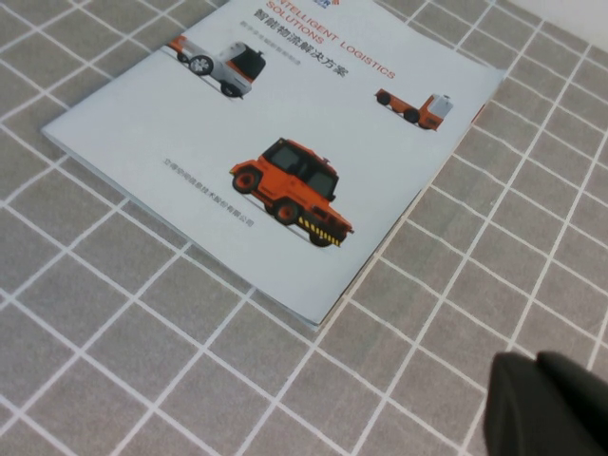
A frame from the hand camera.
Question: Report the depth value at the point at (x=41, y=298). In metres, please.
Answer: approx. 0.307 metres

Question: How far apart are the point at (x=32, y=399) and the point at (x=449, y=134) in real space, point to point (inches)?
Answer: approx. 13.0 inches

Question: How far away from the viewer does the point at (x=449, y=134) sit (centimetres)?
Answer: approx. 44.0 centimetres

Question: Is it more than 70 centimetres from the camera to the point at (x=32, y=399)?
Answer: no

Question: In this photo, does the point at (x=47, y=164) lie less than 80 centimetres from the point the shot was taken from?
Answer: yes

